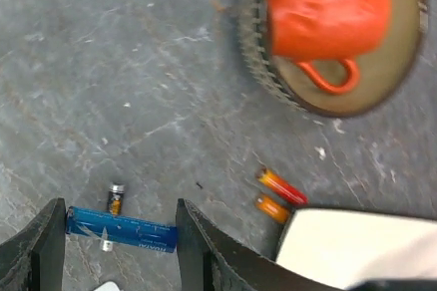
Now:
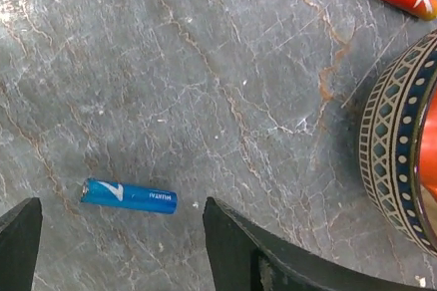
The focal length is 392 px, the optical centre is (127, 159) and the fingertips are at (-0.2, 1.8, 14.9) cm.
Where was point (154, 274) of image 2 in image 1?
[103, 162]
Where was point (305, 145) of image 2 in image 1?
[207, 49]
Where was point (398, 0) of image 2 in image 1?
out of view
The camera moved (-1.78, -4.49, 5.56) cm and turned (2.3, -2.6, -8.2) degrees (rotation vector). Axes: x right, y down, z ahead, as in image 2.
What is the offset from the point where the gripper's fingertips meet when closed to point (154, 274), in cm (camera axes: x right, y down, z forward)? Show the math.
Match in image 1: (103, 162)
Lens distortion: small
With the camera's turn undone = (103, 162) rotated by (-2.3, 2.6, 8.2) degrees = (119, 175)
Shift in y = 175 - 274 = -99 px
Pixels from centre = 175 - 159 = 16 px
Depth = (focal length * move down - pixels from centre * move ahead) / shift = (392 * (-4.49) - 16 * 5.56) / (-99) = (-1760.08 - 88.96) / (-99) = -1849.04 / (-99) = 18.7 cm
Right of the camera = (x - centre x) * depth / focal length = (154 - 127) * 18.7 / 392 = 1.3 cm
Down from the camera = (y - centre y) * depth / focal length = (274 - 159) * 18.7 / 392 = 5.5 cm
Offset = (right, down, depth) - fingertips = (1.3, 5.5, 18.7) - (-0.2, 1.8, 14.9) = (1.5, 3.7, 3.8) cm
Between the fingers? no
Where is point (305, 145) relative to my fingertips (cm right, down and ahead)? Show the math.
Match in image 1: (207, 49)
Lens distortion: small
With the camera's turn undone = (207, 49) rotated by (-2.3, 2.6, 8.2) degrees = (239, 78)
Shift in y = 78 - 145 = -67 px
Pixels from centre = 78 - 159 = -81 px
Depth = (focal length * move down - pixels from centre * move ahead) / shift = (392 * (-4.49) - (-81) * 5.56) / (-67) = (-1760.08 - (-450.36)) / (-67) = -1309.72 / (-67) = 19.5 cm
Right of the camera = (x - centre x) * depth / focal length = (305 - 127) * 19.5 / 392 = 8.9 cm
Down from the camera = (y - centre y) * depth / focal length = (145 - 159) * 19.5 / 392 = -0.7 cm
Offset = (right, down, depth) - fingertips = (8.9, -0.7, 19.5) - (-0.2, 1.8, 14.9) = (9.1, -2.5, 4.6) cm
Between the fingers? no
